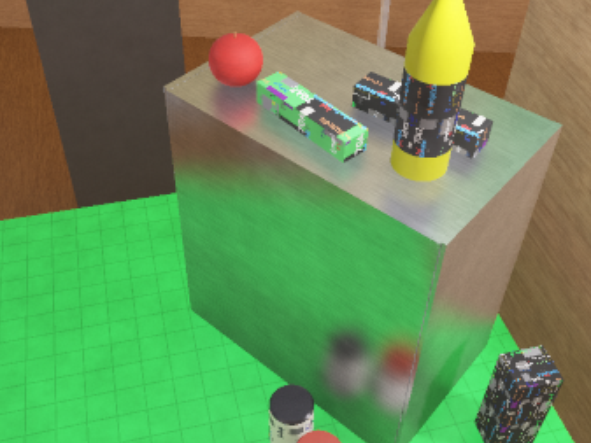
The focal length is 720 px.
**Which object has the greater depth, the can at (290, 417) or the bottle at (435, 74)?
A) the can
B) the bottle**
A) the can

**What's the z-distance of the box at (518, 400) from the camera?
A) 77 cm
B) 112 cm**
B) 112 cm

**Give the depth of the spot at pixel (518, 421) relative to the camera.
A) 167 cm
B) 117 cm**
B) 117 cm

